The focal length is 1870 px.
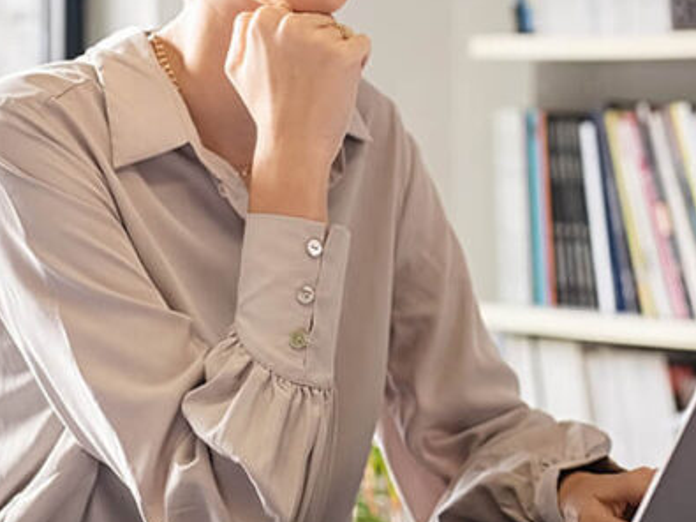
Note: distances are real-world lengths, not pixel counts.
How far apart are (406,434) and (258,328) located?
397 mm

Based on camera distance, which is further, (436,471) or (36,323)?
(436,471)

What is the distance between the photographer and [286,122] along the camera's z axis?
144cm

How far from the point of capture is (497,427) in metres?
1.59

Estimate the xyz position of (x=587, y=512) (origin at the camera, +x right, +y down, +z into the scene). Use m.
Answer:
(0.17, 0.18, 1.36)

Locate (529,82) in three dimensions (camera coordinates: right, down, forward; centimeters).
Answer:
(29, -28, 296)

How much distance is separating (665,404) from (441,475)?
1.15 metres

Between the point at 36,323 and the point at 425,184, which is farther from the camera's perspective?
the point at 425,184

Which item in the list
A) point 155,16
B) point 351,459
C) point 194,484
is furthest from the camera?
point 155,16

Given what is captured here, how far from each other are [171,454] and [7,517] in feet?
0.70

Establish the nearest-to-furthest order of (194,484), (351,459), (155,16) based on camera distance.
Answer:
(194,484)
(351,459)
(155,16)

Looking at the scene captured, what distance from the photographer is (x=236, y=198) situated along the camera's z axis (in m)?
1.53

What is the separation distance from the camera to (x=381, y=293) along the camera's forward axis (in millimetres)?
1620

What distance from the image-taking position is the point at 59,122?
144 centimetres

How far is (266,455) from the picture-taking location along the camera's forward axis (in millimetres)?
1283

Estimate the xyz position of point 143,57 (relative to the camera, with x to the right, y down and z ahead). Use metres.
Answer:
(-0.17, -0.17, 1.57)

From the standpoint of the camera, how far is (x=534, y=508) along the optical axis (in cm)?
142

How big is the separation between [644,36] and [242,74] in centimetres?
133

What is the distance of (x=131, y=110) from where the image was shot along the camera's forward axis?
59.2 inches

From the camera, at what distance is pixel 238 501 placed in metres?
1.29

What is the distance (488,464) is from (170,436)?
32cm

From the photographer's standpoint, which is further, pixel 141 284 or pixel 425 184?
pixel 425 184

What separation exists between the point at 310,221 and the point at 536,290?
4.85 feet
